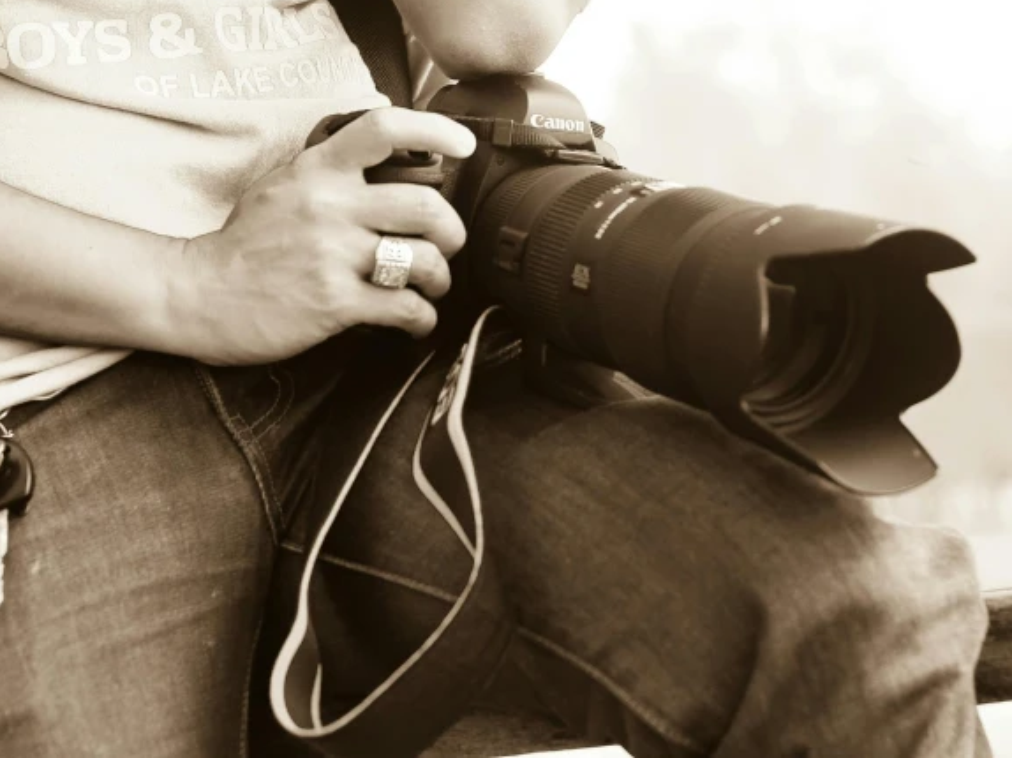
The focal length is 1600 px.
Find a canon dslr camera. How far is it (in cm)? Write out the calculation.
Position in the image: (700, 286)
Edges: (335, 117), (922, 397)
Apparent size = √((922 - 335)² + (397 - 117)²) = 650 px
Actual size ≈ 26.5 cm
Distance from the camera = focal length · actual size / apparent size = 1600 · 26.5 / 650 = 65.2 cm
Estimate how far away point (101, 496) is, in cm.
73.2
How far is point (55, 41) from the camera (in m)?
0.762
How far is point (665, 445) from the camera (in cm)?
70.9
